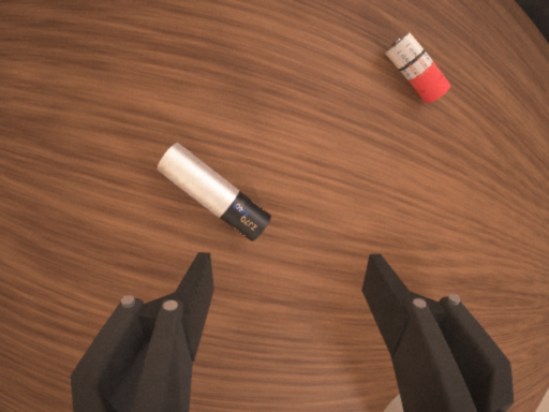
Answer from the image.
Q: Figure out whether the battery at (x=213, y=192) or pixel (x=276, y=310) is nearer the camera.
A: the battery at (x=213, y=192)
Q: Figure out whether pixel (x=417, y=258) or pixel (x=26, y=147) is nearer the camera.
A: pixel (x=26, y=147)
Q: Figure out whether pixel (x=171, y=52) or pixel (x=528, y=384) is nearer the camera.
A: pixel (x=171, y=52)
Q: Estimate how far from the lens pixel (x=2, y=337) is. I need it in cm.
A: 11.9 cm
